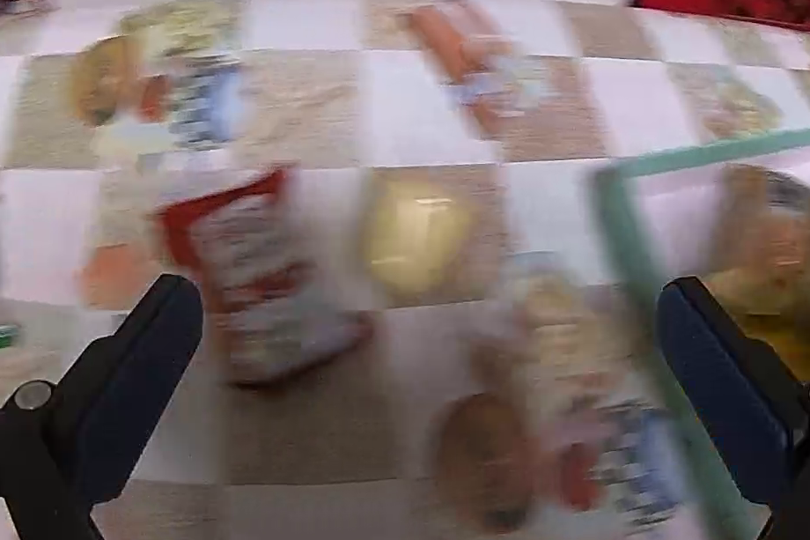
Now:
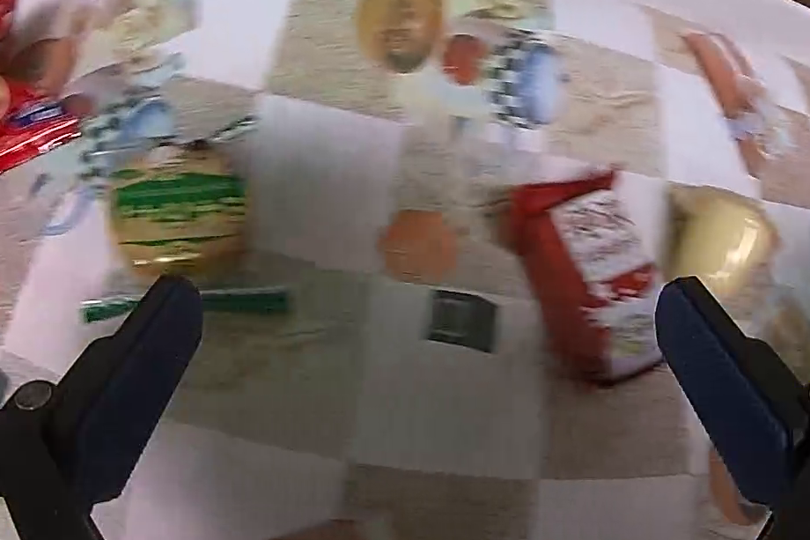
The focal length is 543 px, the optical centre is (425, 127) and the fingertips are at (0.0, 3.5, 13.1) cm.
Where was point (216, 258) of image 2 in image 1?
out of view
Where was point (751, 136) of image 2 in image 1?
[482, 97]
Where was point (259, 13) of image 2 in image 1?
out of view
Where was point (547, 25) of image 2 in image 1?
[237, 44]
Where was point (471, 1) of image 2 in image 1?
[165, 42]
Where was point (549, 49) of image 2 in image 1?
[238, 67]
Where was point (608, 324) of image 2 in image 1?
[243, 328]
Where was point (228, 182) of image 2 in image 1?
out of view
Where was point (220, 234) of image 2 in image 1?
out of view
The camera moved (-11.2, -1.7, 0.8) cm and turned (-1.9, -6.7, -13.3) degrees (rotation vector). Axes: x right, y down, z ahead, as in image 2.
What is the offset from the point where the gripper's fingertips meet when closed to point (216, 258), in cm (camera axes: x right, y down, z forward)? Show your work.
In image 1: out of view, so can't triangulate
Depth ≈ 15.7 cm
Right of the camera ≈ -6.5 cm
Down from the camera ≈ 4.1 cm
Offset = (right, down, depth) − fingertips = (-6.5, 4.1, 15.7) − (0.0, 3.5, 13.1) = (-6.5, 0.6, 2.6) cm
Would the fingertips close on that exact spot? no
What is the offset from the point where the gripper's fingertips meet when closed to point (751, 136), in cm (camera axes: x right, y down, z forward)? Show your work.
In image 1: (482, 97)
Lens distortion: too large to triangulate
Depth ≈ 26.0 cm
Right of the camera ≈ 17.9 cm
Down from the camera ≈ 0.5 cm
Offset = (right, down, depth) − fingertips = (17.9, 0.5, 26.0) − (0.0, 3.5, 13.1) = (17.9, -3.0, 12.9) cm
Would the fingertips close on that exact spot? no
